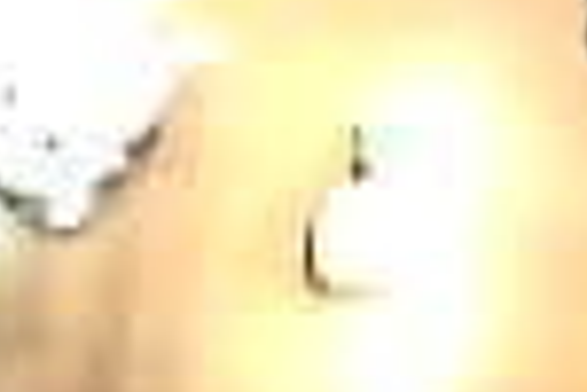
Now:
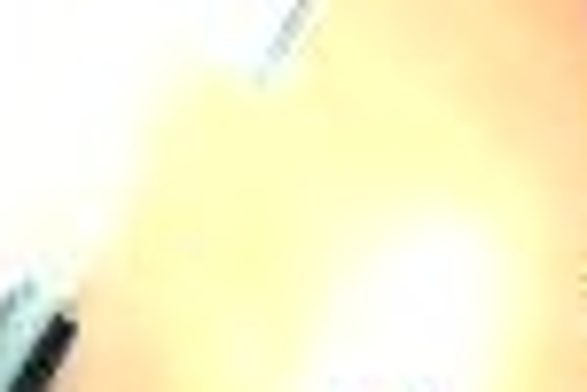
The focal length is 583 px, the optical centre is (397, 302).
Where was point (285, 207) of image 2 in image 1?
out of view
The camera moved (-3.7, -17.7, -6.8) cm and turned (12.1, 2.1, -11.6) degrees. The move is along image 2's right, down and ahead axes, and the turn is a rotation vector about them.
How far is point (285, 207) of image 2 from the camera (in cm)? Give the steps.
Match in image 1: out of view, so can't triangulate
Estimated depth ≈ 57.4 cm
